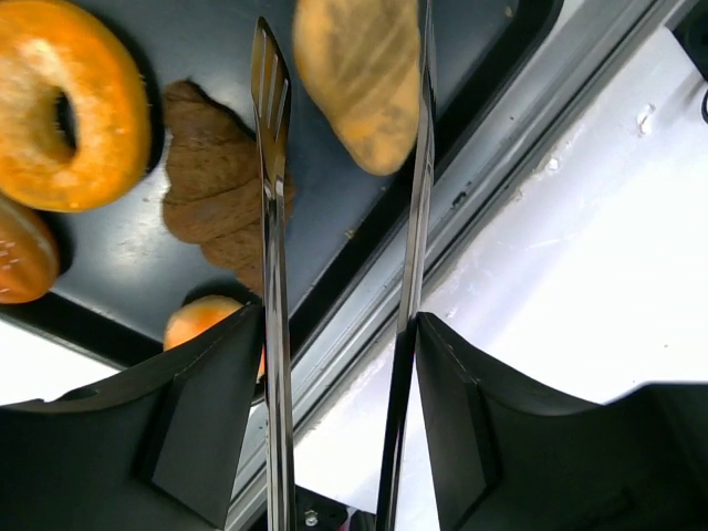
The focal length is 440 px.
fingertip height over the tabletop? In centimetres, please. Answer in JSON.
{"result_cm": 13.2}
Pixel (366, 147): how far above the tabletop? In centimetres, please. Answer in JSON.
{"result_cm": 2.6}
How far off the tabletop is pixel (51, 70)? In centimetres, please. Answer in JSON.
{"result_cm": 2.9}
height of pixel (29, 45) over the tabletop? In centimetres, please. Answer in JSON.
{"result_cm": 3.1}
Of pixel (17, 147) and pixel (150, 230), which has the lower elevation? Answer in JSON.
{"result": "pixel (150, 230)"}
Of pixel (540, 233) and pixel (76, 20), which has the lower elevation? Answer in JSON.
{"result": "pixel (540, 233)"}
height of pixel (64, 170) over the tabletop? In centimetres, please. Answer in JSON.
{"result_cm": 3.0}
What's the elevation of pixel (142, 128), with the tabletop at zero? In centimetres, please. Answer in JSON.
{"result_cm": 2.5}
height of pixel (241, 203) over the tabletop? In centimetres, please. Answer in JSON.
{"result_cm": 4.5}
